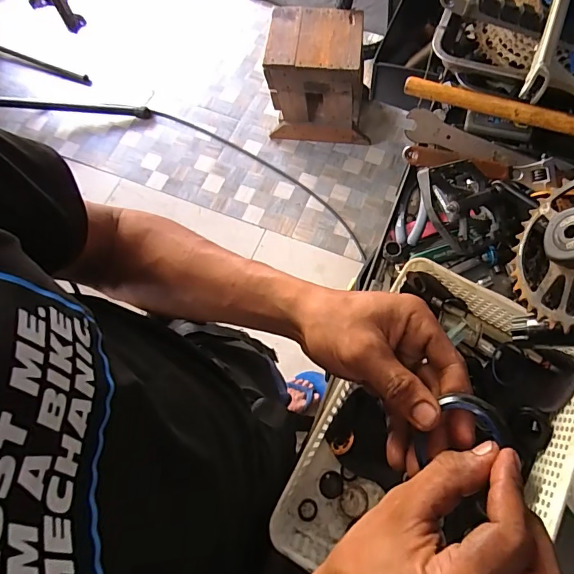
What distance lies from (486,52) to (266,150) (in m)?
1.14

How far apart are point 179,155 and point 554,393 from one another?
4.964 ft

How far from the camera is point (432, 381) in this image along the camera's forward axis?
286mm

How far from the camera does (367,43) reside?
5.507ft

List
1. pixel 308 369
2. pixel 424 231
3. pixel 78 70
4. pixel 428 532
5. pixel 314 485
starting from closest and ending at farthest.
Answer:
1. pixel 428 532
2. pixel 314 485
3. pixel 424 231
4. pixel 308 369
5. pixel 78 70

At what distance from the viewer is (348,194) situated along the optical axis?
1.53 meters

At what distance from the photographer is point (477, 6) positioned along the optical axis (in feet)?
1.61

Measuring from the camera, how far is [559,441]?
0.44 metres

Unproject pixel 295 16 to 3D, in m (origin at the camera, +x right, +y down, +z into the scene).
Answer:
(0.034, -0.874, 1.280)

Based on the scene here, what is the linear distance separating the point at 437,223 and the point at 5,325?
1.295ft

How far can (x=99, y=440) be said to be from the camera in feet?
0.89

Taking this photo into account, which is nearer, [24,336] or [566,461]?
[24,336]

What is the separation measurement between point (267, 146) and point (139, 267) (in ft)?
4.37

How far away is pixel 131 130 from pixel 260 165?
54.4 cm

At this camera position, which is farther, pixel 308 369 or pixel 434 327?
pixel 308 369

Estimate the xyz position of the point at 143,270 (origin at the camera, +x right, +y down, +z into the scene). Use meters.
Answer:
(-0.120, -0.019, 0.402)

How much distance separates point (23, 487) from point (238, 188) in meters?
1.45

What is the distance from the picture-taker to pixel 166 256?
391 millimetres

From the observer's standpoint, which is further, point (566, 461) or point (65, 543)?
point (566, 461)

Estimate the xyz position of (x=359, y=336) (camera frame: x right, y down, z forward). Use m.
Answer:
(0.050, 0.030, 0.280)

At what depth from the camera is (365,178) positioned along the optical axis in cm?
154.1

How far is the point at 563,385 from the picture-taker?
482 millimetres

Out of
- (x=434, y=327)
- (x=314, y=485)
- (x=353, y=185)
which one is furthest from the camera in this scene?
(x=353, y=185)
